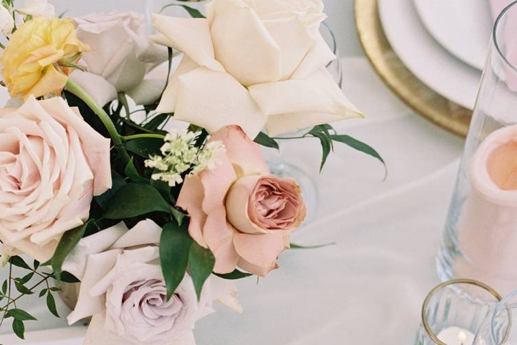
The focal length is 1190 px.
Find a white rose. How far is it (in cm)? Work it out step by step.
Position in the image: (138, 294)
Endpoints: (72, 252), (192, 328)
Size in the image = √((192 − 72)² + (328 − 252)²) = 142 px
Real size ≈ 7.1 cm
Distance = focal length × real size / size in the image = 1190 × 7.1 / 142 = 59.5 cm
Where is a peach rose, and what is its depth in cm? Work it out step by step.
Position in the image: (34, 174)
Endpoints: (7, 253), (62, 99)
Size in the image = √((62 − 7)² + (253 − 99)²) = 164 px
Real size ≈ 7.7 cm
Distance = focal length × real size / size in the image = 1190 × 7.7 / 164 = 55.9 cm
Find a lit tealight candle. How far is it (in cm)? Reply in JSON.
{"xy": [458, 343], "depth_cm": 74.9}
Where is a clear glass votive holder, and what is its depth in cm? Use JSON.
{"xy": [449, 337], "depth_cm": 75.3}
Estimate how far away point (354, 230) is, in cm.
79.8
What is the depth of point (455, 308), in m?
0.75
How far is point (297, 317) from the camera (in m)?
0.76
